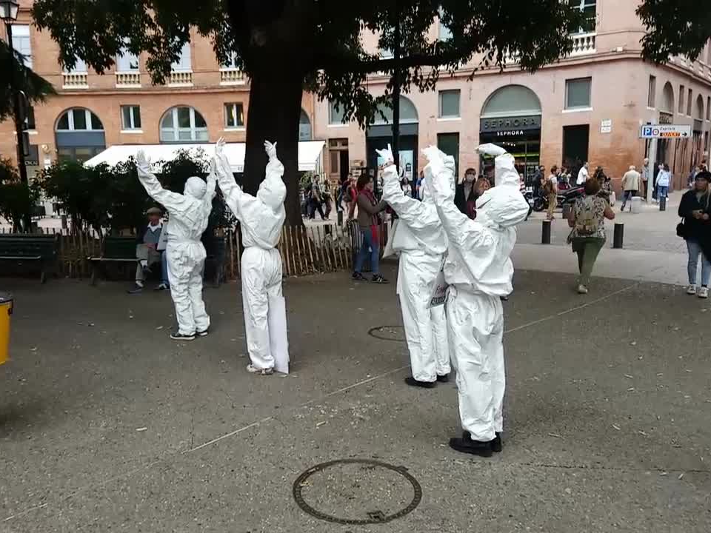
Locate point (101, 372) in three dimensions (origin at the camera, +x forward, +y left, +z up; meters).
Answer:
(5.86, 2.37, -1.00)

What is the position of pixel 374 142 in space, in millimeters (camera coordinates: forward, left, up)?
(33450, -958, 6442)

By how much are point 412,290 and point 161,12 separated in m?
9.59

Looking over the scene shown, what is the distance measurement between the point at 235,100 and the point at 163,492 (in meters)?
31.8

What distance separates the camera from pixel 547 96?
29703 millimetres

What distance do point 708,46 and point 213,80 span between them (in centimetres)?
2862

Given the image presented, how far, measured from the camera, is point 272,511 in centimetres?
352

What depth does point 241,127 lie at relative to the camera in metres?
33.5

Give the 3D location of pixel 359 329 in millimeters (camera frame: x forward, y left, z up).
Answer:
(7519, -43, -732)

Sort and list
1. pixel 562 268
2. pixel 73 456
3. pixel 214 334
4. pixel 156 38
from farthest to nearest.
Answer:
pixel 156 38 → pixel 562 268 → pixel 214 334 → pixel 73 456

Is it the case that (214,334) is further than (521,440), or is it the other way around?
(214,334)

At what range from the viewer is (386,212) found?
11.8 m

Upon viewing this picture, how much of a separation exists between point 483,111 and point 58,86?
21.6m

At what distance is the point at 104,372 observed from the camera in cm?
587

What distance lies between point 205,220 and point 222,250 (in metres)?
3.28

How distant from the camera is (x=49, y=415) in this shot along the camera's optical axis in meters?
4.82

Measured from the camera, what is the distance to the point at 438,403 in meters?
5.17

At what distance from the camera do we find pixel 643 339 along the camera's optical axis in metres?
7.10

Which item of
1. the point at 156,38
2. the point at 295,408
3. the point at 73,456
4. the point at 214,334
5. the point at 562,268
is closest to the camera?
the point at 73,456

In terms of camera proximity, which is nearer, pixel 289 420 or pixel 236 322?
pixel 289 420

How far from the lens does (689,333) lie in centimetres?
735

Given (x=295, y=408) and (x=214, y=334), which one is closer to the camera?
(x=295, y=408)

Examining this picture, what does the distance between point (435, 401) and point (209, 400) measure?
1.83 metres
